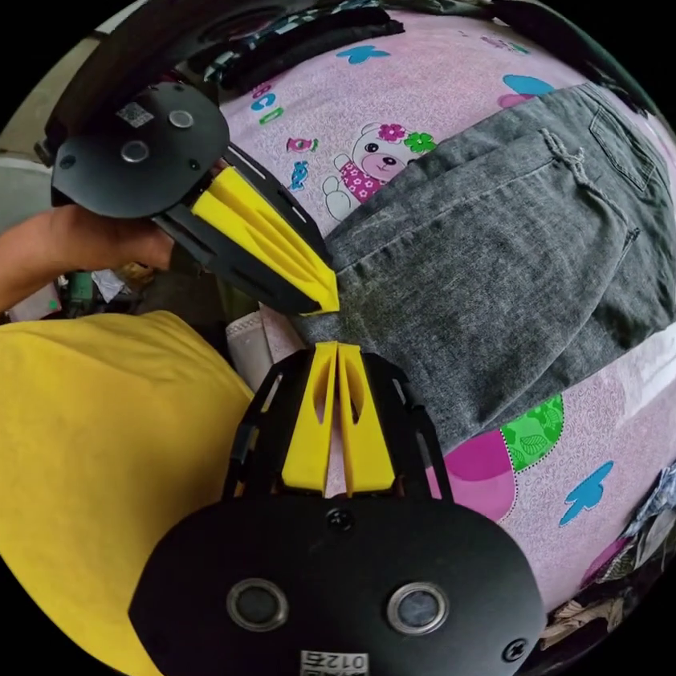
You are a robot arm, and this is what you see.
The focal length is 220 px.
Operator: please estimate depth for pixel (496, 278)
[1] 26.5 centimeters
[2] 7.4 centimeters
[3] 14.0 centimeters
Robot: 3
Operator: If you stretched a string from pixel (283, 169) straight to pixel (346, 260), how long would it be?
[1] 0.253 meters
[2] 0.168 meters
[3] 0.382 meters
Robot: 2
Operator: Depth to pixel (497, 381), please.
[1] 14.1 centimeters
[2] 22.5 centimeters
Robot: 1
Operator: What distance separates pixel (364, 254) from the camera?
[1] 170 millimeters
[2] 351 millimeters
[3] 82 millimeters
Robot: 1
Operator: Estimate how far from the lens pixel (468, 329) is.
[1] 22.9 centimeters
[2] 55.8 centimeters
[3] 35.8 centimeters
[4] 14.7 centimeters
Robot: 4
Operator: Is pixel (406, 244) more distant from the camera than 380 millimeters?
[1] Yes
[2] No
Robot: 2
